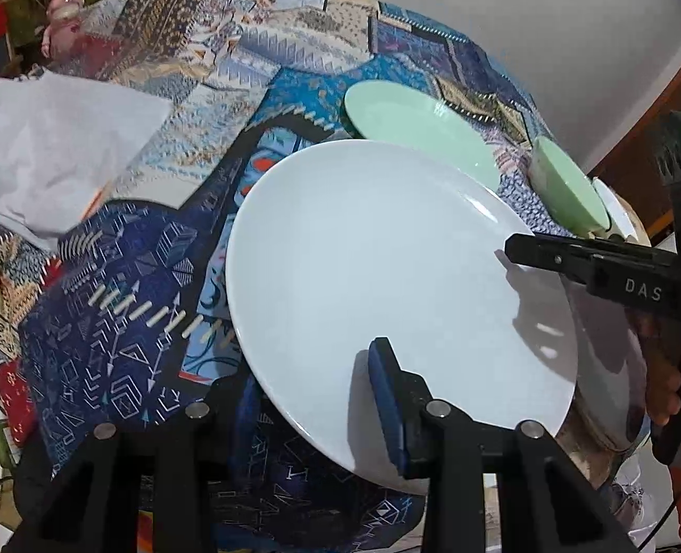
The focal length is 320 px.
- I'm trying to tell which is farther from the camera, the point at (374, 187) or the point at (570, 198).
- The point at (570, 198)
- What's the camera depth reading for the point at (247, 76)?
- 0.370 m
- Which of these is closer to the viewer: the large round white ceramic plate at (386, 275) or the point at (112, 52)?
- The large round white ceramic plate at (386, 275)
